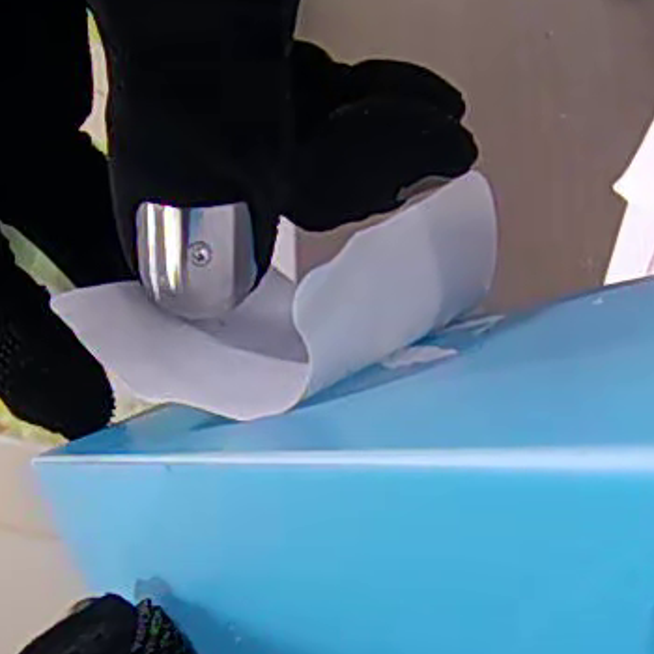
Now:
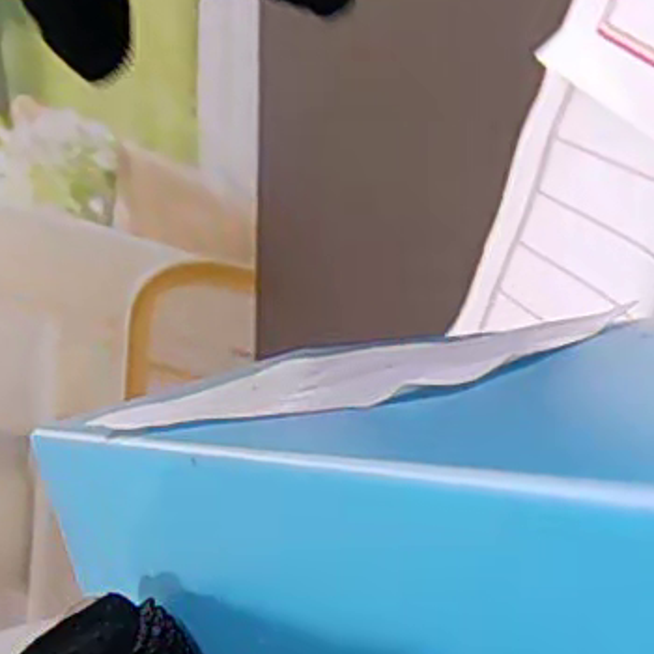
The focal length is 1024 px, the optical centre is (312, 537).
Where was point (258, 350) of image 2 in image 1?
hidden
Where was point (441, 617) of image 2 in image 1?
moved
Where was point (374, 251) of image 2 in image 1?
hidden
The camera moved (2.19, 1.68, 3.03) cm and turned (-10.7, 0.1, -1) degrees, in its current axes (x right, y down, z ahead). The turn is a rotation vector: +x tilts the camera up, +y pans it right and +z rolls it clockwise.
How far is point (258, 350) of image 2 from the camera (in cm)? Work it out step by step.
Same point in image 1: hidden, so can't triangulate
Estimated depth ≈ 50.7 cm
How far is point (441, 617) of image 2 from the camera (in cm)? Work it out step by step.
Same point in image 1: it moved, so can't triangulate
Estimated depth ≈ 6.9 cm
